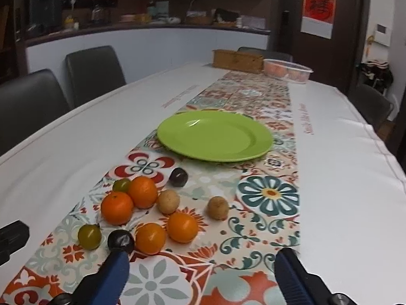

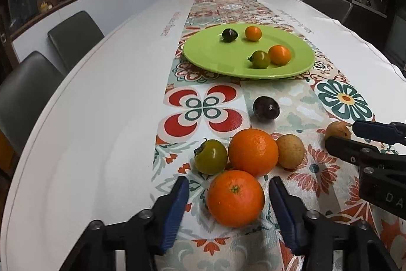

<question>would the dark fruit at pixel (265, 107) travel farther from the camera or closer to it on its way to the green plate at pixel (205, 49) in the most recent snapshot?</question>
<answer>Farther</answer>
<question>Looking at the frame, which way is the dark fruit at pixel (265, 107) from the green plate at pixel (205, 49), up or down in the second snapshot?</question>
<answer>Down</answer>
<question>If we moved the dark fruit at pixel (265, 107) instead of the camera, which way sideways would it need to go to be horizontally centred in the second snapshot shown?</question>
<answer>Left</answer>
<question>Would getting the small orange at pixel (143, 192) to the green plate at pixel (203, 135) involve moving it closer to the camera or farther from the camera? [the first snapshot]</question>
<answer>Farther</answer>
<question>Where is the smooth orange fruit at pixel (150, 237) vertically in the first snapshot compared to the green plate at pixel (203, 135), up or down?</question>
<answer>Down</answer>
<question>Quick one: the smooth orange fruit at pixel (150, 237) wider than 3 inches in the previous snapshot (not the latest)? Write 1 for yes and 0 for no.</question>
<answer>0</answer>
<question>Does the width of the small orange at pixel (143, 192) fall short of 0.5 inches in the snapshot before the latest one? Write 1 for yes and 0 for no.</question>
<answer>0</answer>
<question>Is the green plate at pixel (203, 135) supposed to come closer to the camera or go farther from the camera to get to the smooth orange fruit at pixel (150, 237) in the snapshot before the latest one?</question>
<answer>Closer</answer>
